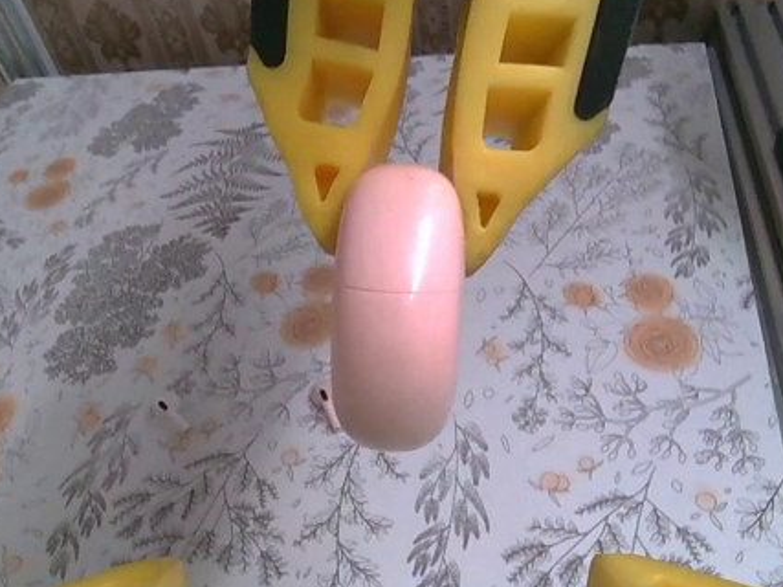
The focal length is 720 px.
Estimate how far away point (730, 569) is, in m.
0.300
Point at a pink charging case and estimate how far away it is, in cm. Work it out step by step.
Position in the image: (398, 243)
Endpoints: (391, 450), (405, 166)
Apparent size = sqrt((405 - 391)^2 + (450 - 166)^2) = 284 px
Actual size ≈ 4.5 cm
Depth = focal length * actual size / apparent size = 720 * 4.5 / 284 = 11.4 cm
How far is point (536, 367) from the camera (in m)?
0.391
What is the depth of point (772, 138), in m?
0.497
